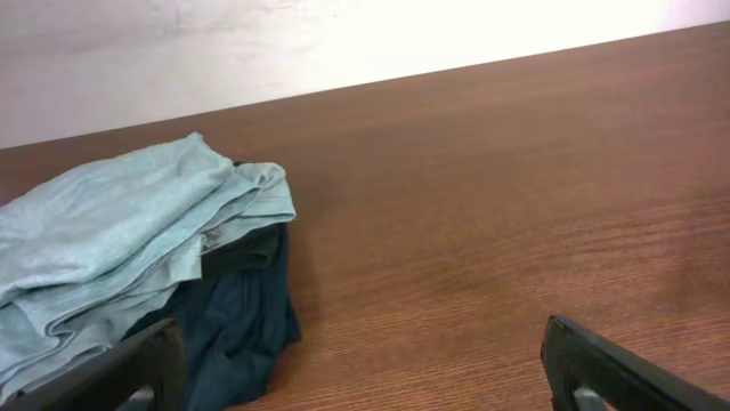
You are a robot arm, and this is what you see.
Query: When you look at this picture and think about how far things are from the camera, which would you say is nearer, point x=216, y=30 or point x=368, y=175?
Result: Point x=368, y=175.
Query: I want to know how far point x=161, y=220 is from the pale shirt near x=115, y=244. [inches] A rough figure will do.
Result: 1 inch.
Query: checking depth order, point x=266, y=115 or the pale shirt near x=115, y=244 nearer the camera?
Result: The pale shirt near x=115, y=244.
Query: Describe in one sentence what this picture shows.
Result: A pale blue-gray cloth lies over dark fabric on the left side of a brown wood-grain surface, with a pale area behind it and two dark gripper fingers at the bottom.
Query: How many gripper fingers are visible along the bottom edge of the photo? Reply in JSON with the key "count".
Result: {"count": 2}
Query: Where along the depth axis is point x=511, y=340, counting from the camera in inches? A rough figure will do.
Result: 10 inches.
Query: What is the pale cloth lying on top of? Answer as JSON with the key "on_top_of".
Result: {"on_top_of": "dark cloth"}
